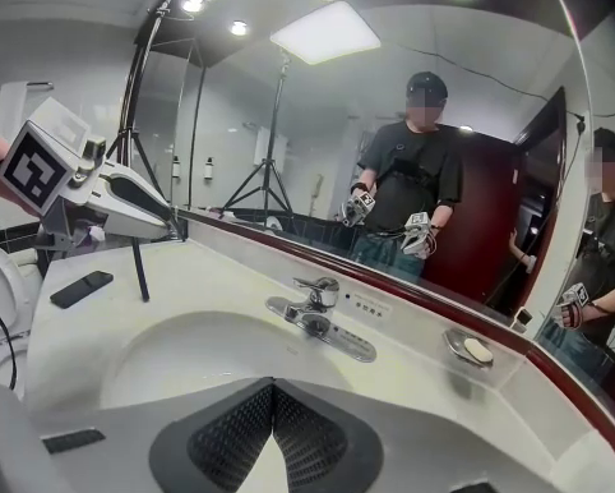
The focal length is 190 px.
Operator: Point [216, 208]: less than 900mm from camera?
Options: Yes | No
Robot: No
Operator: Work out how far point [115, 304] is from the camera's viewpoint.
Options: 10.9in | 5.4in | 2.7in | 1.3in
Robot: 10.9in
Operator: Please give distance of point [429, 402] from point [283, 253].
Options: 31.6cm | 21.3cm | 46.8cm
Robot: 46.8cm
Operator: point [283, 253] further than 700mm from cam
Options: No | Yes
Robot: No
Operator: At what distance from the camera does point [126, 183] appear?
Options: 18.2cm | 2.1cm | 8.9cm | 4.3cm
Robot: 18.2cm
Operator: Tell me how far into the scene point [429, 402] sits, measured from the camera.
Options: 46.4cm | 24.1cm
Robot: 24.1cm
